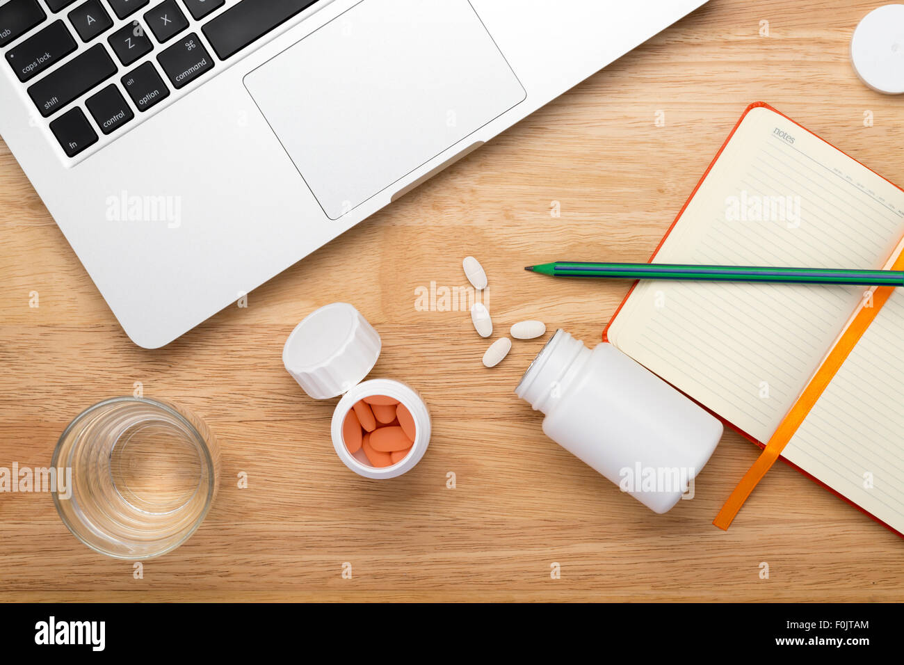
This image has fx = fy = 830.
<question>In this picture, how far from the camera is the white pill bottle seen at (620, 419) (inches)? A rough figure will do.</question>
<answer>14 inches.</answer>
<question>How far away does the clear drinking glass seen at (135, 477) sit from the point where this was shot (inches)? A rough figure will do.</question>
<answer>16 inches.</answer>
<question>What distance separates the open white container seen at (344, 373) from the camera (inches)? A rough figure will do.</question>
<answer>15 inches.</answer>
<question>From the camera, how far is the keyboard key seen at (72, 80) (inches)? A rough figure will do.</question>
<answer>14 inches.</answer>
